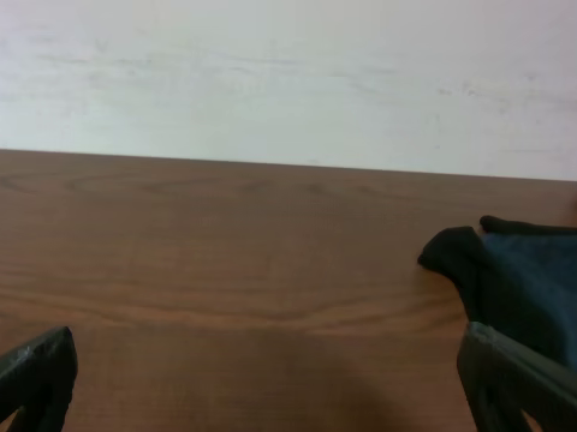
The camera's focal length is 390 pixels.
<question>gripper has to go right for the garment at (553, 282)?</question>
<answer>yep</answer>
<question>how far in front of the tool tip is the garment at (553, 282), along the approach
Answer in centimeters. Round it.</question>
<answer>around 21 cm</answer>
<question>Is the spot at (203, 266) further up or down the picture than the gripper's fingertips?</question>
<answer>up</answer>
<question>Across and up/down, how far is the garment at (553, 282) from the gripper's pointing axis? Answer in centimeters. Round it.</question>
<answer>25 cm right; 12 cm down</answer>
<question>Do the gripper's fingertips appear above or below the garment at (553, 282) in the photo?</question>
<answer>below</answer>
